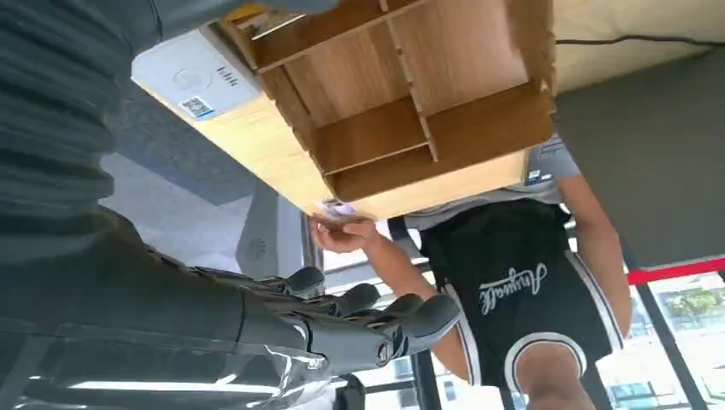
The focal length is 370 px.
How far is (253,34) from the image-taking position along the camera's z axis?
25.9 cm

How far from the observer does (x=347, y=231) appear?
2.391ft

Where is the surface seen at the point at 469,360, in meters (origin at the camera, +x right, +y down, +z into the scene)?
(0.259, 0.372, 0.893)

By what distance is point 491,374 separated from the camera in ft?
2.863

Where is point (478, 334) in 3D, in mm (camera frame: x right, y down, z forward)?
(281, 310, 899)

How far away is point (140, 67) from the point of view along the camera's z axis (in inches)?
11.98

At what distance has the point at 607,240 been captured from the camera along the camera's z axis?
85.2 centimetres

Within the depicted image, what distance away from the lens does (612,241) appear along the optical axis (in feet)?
2.791

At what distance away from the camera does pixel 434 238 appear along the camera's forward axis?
1044 millimetres

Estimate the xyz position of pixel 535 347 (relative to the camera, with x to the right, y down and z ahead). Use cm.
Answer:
(38.7, 31.4, 82.5)

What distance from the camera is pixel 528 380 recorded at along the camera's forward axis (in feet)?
2.589

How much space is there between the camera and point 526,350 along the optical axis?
828 mm
